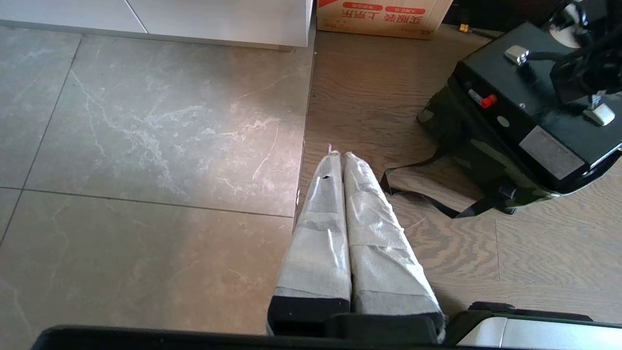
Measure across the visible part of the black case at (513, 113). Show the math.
Physical size ≈ 29.8 cm
Opposite edges: (477, 49), (559, 195)
Size in the image = √((559 − 477)² + (195 − 49)²) = 167 px
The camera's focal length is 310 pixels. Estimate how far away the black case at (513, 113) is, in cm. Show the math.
Depth = focal length × physical size ÷ size in the image = 310 × 29.8 ÷ 167 = 55.3 cm
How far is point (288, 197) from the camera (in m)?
0.683
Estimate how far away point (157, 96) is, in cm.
74.8
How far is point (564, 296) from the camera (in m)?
0.635
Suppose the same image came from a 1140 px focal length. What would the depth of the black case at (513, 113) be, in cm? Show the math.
Depth = focal length × physical size ÷ size in the image = 1140 × 29.8 ÷ 167 = 203.4 cm
